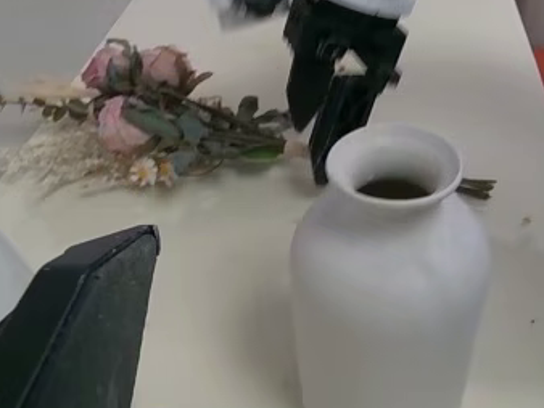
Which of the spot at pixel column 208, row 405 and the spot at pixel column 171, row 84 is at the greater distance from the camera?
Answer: I'd go with the spot at pixel column 171, row 84.
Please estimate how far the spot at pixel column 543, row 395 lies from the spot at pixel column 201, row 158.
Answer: It comes to 9.9 in.
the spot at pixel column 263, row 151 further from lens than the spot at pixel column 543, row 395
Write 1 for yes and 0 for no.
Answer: 1
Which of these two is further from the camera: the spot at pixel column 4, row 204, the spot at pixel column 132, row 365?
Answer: Probably the spot at pixel column 4, row 204.
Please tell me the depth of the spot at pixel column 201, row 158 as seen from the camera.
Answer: I'd estimate 16.6 in.
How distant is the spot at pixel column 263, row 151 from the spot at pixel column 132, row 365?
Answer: Approximately 13.3 in.
